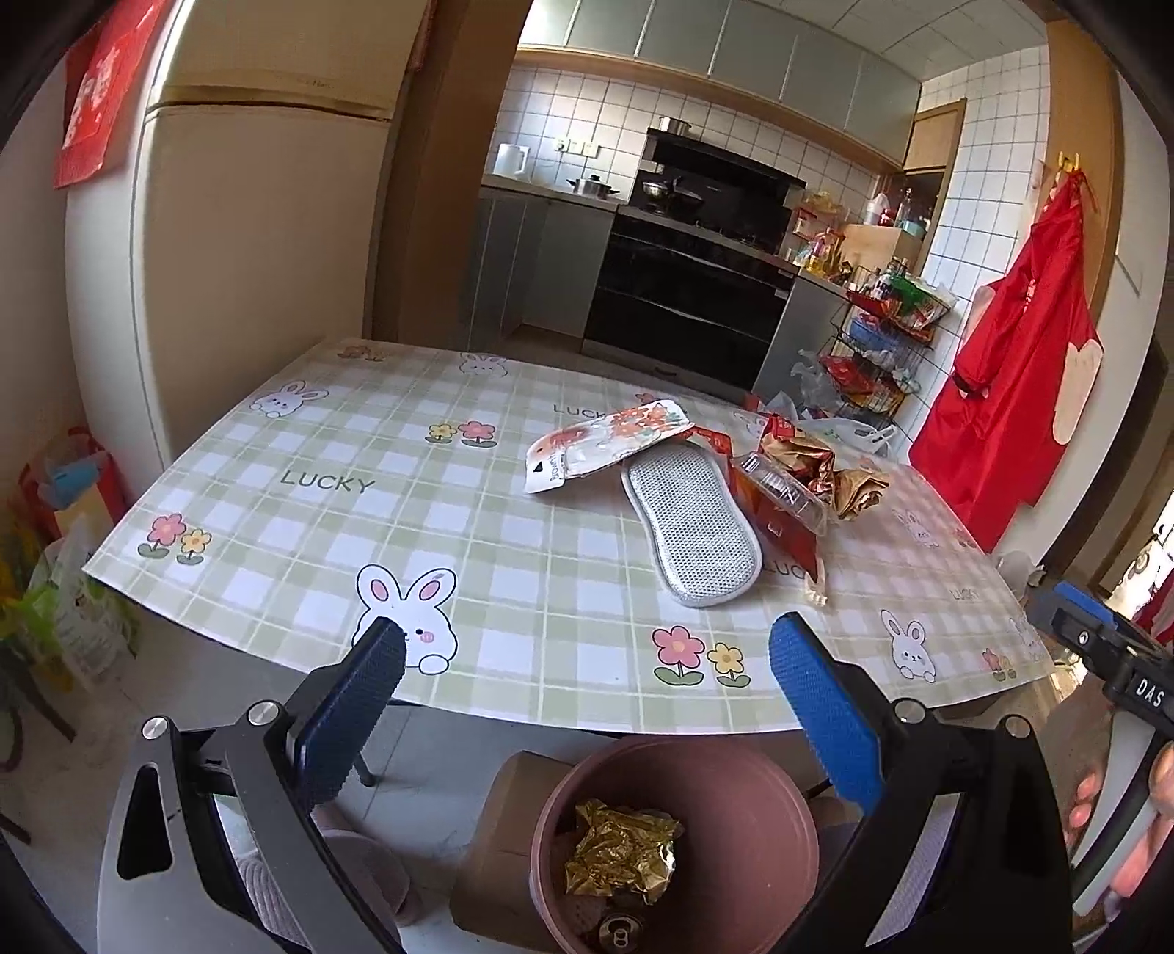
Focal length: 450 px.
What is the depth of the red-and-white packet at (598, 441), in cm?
45.3
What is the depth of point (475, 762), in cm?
62.6
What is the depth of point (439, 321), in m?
1.000
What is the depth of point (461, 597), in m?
0.310
